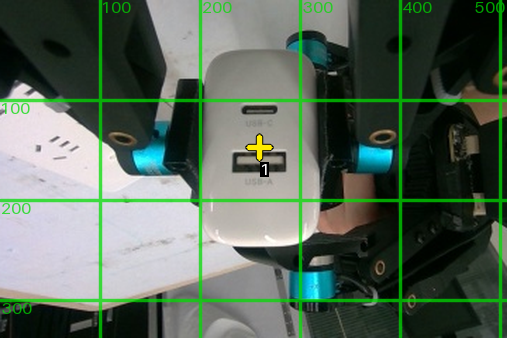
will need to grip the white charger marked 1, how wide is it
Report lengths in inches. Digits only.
1.3
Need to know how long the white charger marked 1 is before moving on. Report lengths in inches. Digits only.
2.2
